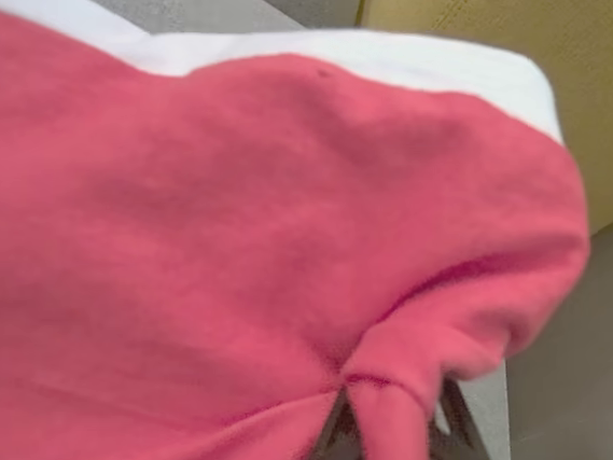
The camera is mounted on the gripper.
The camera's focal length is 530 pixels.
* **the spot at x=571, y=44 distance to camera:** 15 inches
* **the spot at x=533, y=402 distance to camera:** 21 inches
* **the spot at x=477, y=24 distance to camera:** 15 inches
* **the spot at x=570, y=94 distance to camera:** 16 inches
